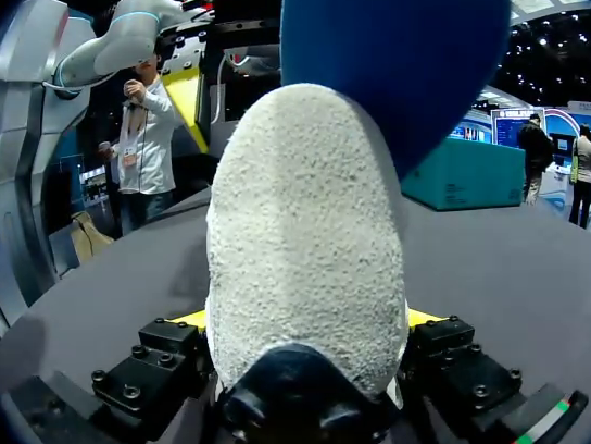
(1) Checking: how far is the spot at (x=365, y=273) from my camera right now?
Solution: Measured from the camera, the spot at (x=365, y=273) is 57 millimeters away.
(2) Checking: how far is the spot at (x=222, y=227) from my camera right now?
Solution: Measured from the camera, the spot at (x=222, y=227) is 65 millimeters away.
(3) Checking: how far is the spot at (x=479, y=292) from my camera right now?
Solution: Measured from the camera, the spot at (x=479, y=292) is 145 millimeters away.
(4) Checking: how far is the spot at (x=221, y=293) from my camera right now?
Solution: Measured from the camera, the spot at (x=221, y=293) is 63 millimeters away.
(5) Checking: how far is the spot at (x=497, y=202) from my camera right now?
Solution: Measured from the camera, the spot at (x=497, y=202) is 366 millimeters away.
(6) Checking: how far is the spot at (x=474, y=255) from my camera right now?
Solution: Measured from the camera, the spot at (x=474, y=255) is 205 millimeters away.
